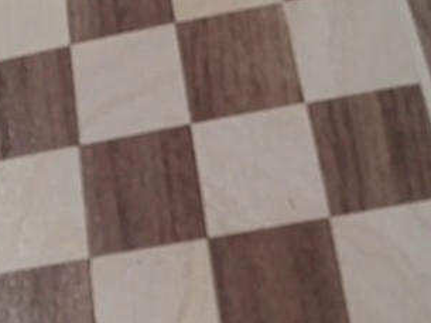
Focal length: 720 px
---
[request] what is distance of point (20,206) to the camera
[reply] roughly 18.2 centimeters
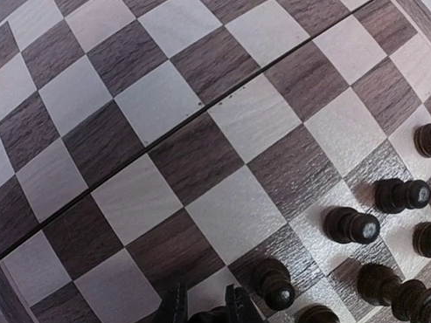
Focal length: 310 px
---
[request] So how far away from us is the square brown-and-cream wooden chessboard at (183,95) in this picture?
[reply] roughly 13.1 centimeters
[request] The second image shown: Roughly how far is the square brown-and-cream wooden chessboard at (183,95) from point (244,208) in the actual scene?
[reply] roughly 5.5 centimeters
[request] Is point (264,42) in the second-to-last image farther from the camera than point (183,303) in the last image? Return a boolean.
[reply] true
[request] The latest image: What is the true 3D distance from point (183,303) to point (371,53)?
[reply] roughly 13.7 centimeters
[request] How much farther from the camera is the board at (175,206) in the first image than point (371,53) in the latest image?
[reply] 4.5 centimeters
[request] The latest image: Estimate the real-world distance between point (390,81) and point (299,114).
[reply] roughly 5.3 centimeters
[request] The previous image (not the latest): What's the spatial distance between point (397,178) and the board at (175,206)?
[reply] roughly 5.5 centimeters
